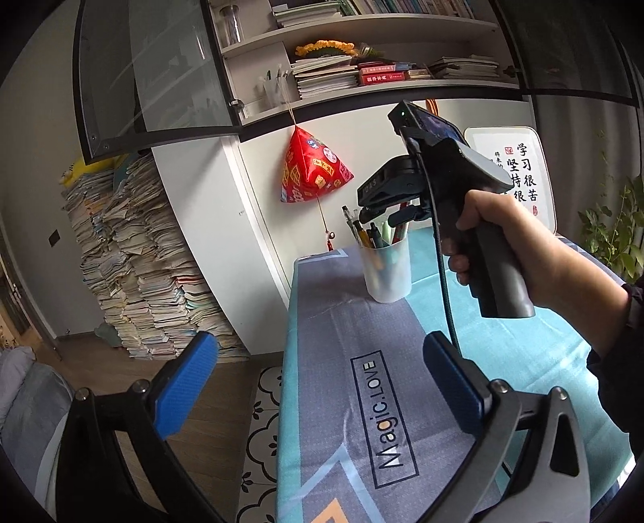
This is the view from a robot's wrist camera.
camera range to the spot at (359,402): 0.23 metres.
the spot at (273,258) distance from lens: 0.79 metres.
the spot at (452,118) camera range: 0.58 metres.
